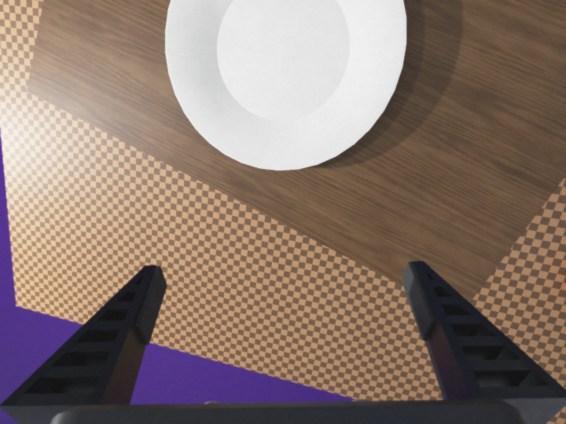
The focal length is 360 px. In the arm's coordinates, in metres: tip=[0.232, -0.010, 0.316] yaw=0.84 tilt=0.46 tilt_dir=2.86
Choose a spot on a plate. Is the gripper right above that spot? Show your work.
Plate: pixel (284, 74)
Spot straight below the gripper: (335, 170)
Offset right in the picture ≈ -0.055 m
Offset up in the picture ≈ 0.101 m
Picture right, in the arm's axes = (cos(yaw), sin(yaw)) = (cos(0.84), sin(0.84)) = (0.667, 0.745)
Picture up, in the arm's axes = (-sin(yaw), cos(yaw)) = (-0.745, 0.667)
Move = offset right × picture right + offset up × picture up = -0.055 × (0.667, 0.745) + 0.101 × (-0.745, 0.667) = (-0.112, 0.026) m
Target = tip + move = (0.232, -0.010) + (-0.112, 0.026) = (0.120, 0.016) m
Distance to move = √((-0.112)² + 0.026²) = 0.115 m
Lined up (within 0.02 m)? 0.115 ≥ 0.02, so no
